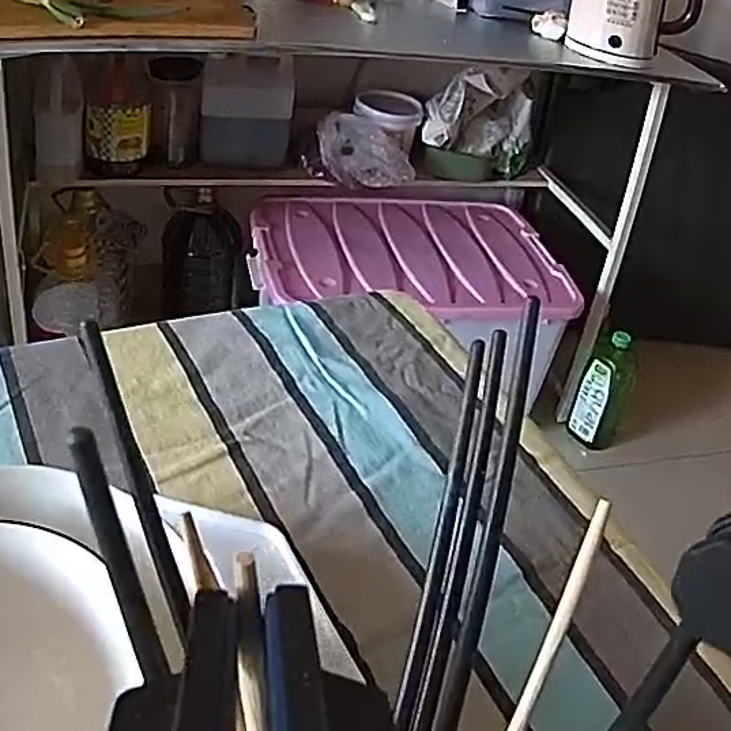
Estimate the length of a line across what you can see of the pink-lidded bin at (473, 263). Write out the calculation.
Real size ≈ 58.9 cm
Opposite edges: (255, 209), (574, 319)
Apparent size = √((574 - 255)² + (319 - 209)²) = 337 px
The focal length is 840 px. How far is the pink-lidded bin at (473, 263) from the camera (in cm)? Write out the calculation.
Distance from the camera = focal length × real size / apparent size = 840 × 58.9 / 337 = 146.8 cm
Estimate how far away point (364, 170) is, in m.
1.425
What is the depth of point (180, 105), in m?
1.386
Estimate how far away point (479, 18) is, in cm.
125.3
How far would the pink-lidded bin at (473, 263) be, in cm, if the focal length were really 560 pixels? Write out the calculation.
Distance from the camera = focal length × real size / apparent size = 560 × 58.9 / 337 = 97.9 cm
